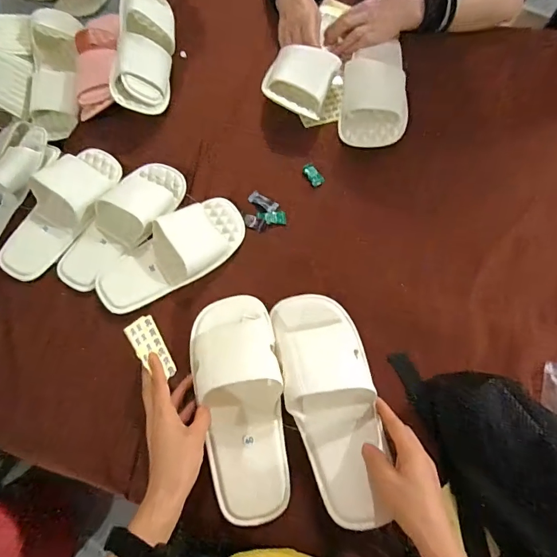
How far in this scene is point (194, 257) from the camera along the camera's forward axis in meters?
0.566

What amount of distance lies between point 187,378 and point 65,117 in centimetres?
53.0

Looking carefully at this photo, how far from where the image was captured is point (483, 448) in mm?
511

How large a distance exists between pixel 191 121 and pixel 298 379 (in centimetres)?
48.6

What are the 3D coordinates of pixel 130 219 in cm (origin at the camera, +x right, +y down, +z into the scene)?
(-22.0, -8.7, 57.0)

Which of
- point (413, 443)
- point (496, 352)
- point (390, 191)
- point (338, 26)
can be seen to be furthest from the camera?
point (338, 26)

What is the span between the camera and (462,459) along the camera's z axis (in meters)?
0.518

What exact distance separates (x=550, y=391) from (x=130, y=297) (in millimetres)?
576

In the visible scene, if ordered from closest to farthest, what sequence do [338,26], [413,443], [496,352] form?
1. [413,443]
2. [496,352]
3. [338,26]

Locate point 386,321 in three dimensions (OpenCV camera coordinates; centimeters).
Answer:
(14.9, 5.9, 57.6)

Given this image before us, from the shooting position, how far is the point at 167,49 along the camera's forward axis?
677 millimetres

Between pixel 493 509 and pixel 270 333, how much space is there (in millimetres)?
328

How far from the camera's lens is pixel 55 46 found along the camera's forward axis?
0.705m

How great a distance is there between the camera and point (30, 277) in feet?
1.811

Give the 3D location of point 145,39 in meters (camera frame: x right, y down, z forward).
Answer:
(-0.222, -0.397, 0.638)

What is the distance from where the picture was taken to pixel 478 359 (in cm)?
56.2

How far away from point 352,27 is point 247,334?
57.7 centimetres

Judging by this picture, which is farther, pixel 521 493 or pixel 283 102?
pixel 283 102

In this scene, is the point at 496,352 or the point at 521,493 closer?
the point at 521,493

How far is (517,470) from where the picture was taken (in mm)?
492

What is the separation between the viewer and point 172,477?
40.7cm

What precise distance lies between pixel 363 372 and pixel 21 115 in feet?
2.380

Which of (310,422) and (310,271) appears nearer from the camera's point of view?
(310,422)
